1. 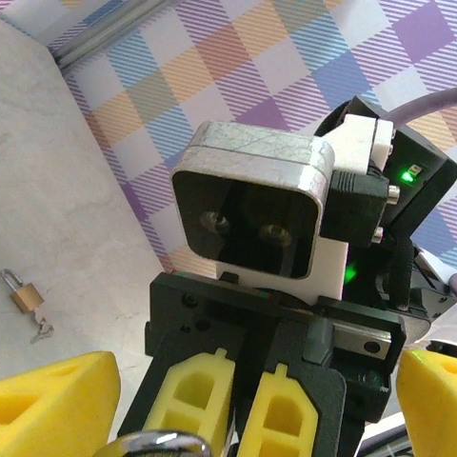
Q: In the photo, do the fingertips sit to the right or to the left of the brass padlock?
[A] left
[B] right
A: B
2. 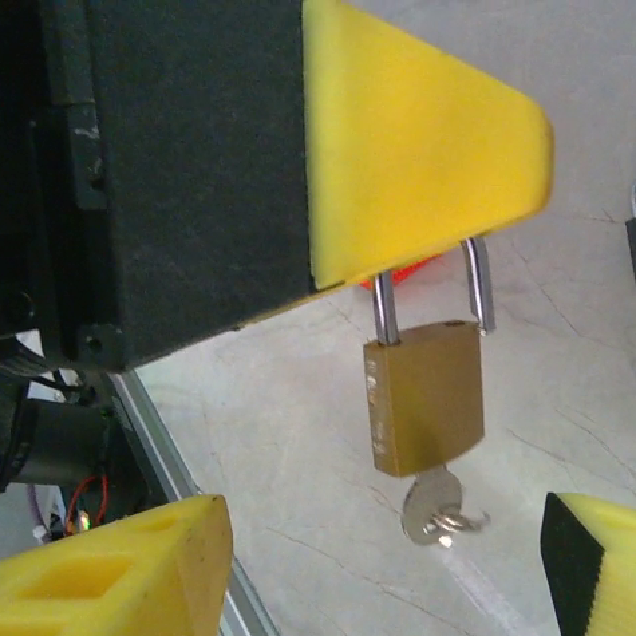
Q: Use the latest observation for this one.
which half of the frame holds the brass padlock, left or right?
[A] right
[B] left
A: A
